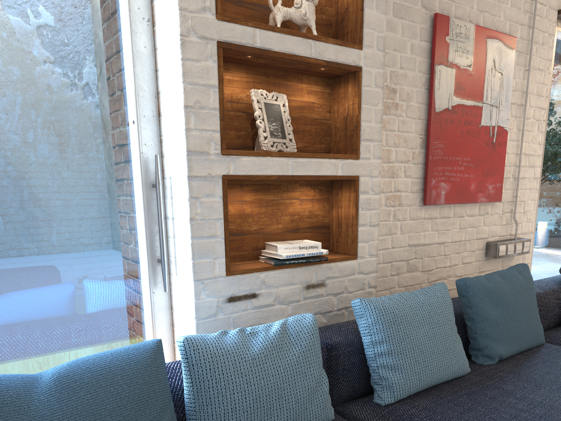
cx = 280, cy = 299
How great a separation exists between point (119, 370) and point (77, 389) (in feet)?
0.37

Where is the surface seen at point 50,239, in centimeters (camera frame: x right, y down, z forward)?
(-81, -21, 168)

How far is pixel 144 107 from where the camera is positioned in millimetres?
1725

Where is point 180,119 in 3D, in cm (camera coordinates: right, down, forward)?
(-34, -61, 162)

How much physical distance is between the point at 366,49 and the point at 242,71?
0.54 m

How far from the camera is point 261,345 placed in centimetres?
152

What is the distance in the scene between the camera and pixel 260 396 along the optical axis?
1.47m

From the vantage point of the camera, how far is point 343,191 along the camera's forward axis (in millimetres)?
2174

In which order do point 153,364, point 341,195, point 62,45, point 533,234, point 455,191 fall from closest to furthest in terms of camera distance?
point 153,364
point 62,45
point 341,195
point 455,191
point 533,234

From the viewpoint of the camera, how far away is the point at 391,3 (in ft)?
7.42

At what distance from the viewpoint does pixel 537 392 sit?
1856 mm

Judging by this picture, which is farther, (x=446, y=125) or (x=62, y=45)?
(x=446, y=125)

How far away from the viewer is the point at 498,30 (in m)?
2.75

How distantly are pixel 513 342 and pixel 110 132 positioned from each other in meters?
1.95

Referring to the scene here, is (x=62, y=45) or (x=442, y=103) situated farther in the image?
(x=442, y=103)

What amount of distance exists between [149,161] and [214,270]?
47 cm

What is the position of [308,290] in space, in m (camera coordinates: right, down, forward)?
(0.12, -0.04, 2.05)

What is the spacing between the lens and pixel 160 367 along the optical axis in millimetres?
1347

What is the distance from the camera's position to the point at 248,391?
1447 mm

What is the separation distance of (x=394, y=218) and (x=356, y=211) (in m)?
0.48

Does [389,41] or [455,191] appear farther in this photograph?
[455,191]

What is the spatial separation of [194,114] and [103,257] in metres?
0.63

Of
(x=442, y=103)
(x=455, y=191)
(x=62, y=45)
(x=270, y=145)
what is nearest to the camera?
(x=62, y=45)
